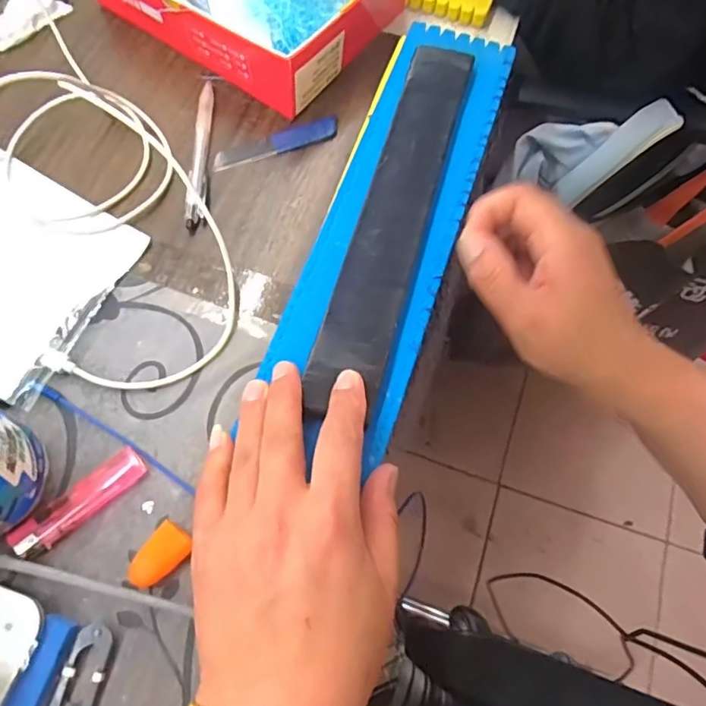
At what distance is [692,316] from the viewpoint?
0.679 m

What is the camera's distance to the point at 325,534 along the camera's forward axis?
0.749 ft

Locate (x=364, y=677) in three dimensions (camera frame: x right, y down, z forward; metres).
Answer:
(0.005, 0.129, 0.221)

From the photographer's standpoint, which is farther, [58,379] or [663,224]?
[663,224]

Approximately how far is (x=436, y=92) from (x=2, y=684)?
0.427 m

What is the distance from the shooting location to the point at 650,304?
0.601 metres

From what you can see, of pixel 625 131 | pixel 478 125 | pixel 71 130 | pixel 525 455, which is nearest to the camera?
pixel 478 125

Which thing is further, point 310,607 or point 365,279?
point 365,279

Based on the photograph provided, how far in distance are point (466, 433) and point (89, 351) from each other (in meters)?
0.786

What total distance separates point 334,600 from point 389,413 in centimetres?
10.9

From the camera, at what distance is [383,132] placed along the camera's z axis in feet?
1.211

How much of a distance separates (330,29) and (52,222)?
0.795ft

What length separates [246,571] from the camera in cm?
22.5

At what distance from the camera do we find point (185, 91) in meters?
0.443

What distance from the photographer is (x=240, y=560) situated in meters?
0.228

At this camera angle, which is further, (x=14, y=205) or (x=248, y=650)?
(x=14, y=205)

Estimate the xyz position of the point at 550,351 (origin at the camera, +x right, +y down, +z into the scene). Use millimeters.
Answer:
(106, -1, 298)

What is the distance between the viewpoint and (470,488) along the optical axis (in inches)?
38.96

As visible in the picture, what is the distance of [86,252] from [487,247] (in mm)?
269

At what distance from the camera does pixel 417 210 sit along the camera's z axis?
34.0 cm

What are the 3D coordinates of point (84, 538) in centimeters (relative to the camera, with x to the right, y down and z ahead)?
(-15.5, 10.7, 32.0)

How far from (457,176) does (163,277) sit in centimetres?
20.9

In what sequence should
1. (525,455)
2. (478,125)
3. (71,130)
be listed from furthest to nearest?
1. (525,455)
2. (71,130)
3. (478,125)
